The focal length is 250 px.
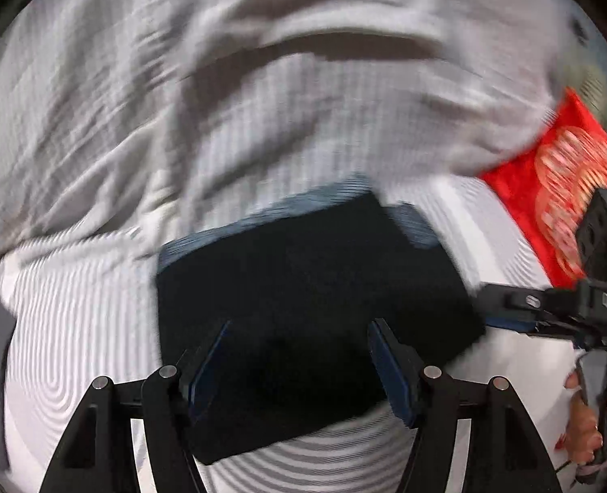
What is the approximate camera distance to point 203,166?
24.0 cm

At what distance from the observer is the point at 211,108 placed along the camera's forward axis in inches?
8.07

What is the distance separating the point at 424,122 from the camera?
0.890ft

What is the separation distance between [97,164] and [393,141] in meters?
0.361

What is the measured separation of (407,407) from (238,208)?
26.0cm

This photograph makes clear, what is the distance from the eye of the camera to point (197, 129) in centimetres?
21.7

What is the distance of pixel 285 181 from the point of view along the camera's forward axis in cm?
27.9

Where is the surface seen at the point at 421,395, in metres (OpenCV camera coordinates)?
(0.039, 0.049, 0.065)

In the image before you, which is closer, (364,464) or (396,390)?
(396,390)

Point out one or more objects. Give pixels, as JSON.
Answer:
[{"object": "grey-striped bedding", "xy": [76, 325]}]

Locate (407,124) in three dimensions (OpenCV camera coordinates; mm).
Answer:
(131, -155, 271)

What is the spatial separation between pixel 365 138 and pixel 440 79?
0.442 feet

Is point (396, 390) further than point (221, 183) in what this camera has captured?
No

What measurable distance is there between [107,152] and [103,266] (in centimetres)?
14.5

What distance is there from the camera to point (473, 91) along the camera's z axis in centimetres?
23.7

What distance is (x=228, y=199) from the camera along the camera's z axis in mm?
273

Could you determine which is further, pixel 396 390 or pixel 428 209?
pixel 428 209

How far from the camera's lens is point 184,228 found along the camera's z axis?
10.77 inches
